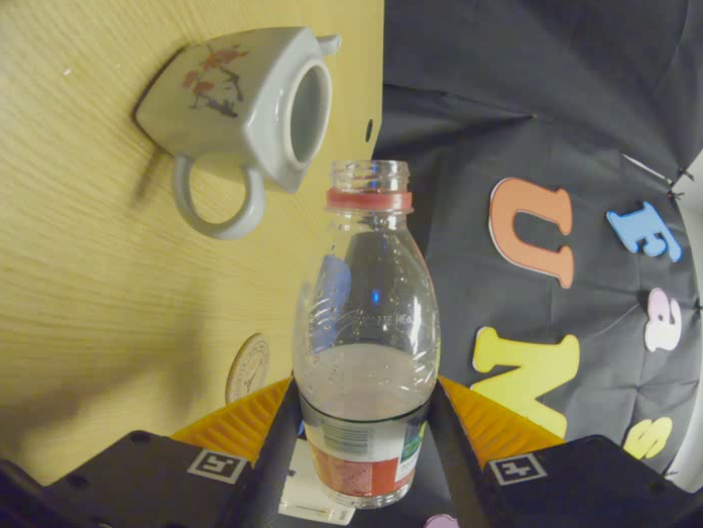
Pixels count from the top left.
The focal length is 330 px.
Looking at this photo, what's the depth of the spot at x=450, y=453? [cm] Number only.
9.3
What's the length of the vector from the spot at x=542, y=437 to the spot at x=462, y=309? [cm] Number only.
69.2
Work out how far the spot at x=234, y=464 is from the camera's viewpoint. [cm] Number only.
6.9
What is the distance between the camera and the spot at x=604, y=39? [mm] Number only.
573
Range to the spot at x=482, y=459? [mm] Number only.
75
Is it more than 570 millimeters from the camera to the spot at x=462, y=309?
yes
